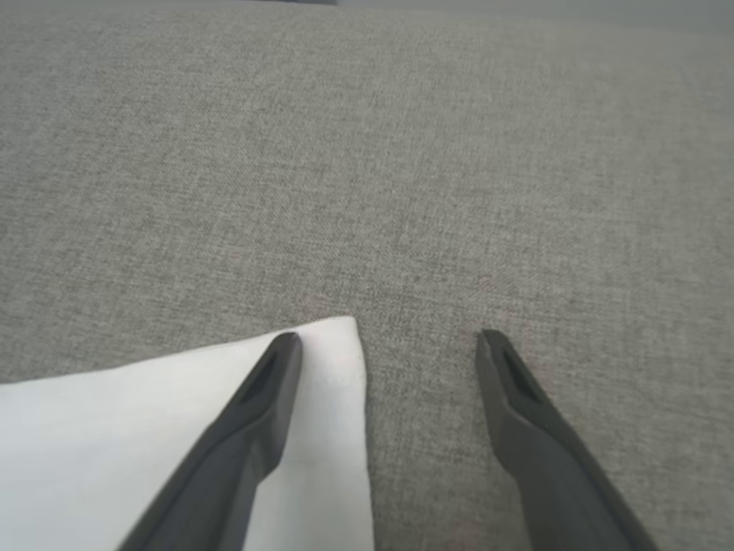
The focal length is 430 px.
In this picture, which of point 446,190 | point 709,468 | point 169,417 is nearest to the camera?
point 709,468

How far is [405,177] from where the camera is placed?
4.90 inches

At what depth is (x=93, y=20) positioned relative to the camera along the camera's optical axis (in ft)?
0.64

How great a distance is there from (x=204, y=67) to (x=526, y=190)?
12.3 centimetres

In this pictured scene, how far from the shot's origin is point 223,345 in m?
0.10

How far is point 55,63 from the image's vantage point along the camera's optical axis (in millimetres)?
180

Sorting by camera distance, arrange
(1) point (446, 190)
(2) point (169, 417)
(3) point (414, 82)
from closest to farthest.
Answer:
(2) point (169, 417) → (1) point (446, 190) → (3) point (414, 82)

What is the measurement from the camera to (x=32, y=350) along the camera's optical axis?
0.372 feet

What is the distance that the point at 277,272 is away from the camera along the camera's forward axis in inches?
4.49

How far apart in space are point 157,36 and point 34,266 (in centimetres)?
10.6

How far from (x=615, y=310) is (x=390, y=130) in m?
0.08

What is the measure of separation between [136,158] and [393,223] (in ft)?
0.29

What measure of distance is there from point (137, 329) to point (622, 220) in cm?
12.5

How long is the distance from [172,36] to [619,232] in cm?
17.6

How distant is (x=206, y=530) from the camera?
0.198 feet

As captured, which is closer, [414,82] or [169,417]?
[169,417]

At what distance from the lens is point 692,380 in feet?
0.28

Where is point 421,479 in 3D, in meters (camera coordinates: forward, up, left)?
(0.087, -0.042, -0.011)

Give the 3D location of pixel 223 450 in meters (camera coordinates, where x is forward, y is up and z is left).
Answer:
(0.072, -0.029, 0.024)

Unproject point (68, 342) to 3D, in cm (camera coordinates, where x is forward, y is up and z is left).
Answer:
(11.3, -1.7, 7.7)

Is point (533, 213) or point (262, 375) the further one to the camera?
point (533, 213)

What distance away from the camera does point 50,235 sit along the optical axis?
0.13 metres

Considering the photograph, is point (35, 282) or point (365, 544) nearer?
point (365, 544)
